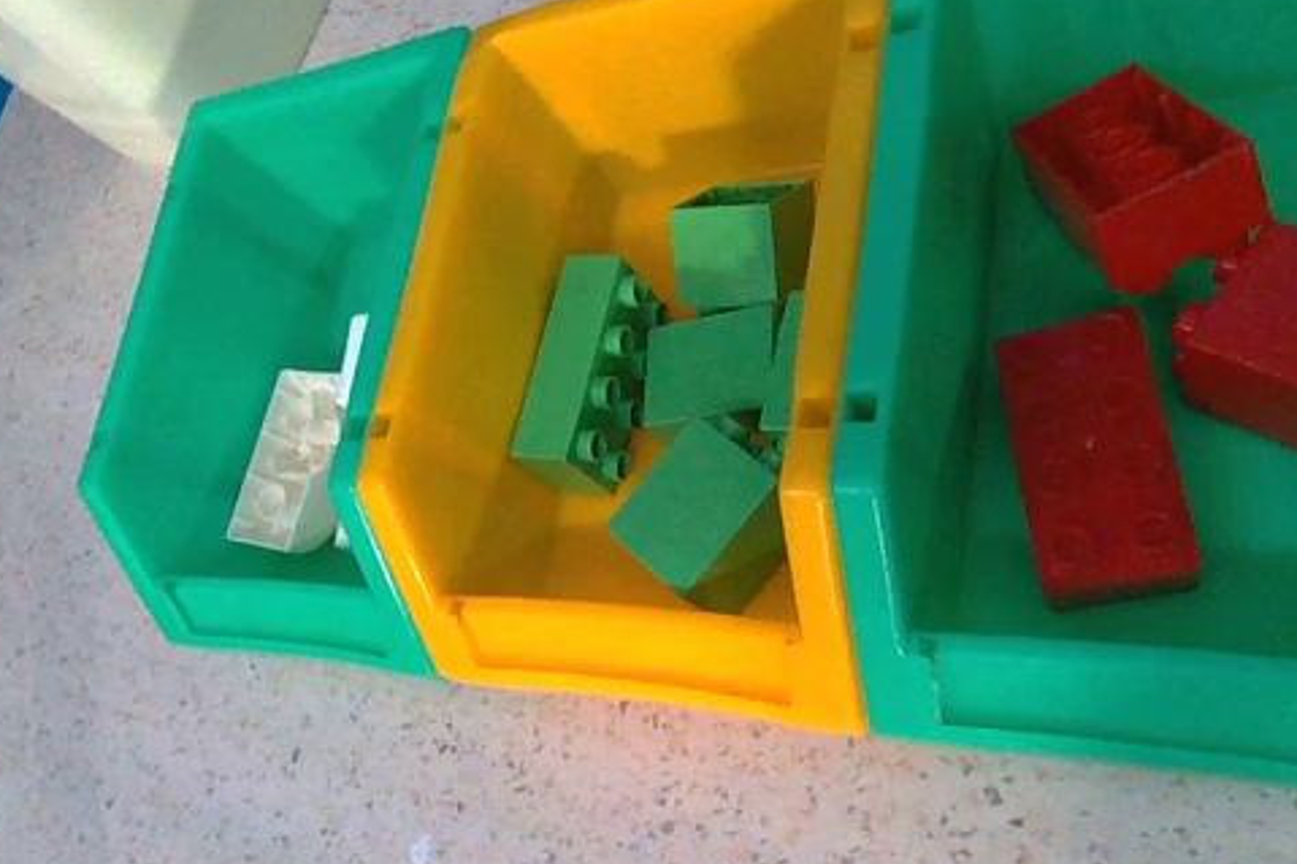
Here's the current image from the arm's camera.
Query: With the camera held level facing south, which way from centre lies the red lego at (1097, 472), west or east?
Result: West.
Query: Could the robot's hand less easily wrap fully around the yellow bin at (605, 106) than around the red lego at (1097, 472)?
Result: Yes.
Query: The red lego at (1097, 472) is bigger than the yellow bin at (605, 106) in real life: false or true?
Result: False.
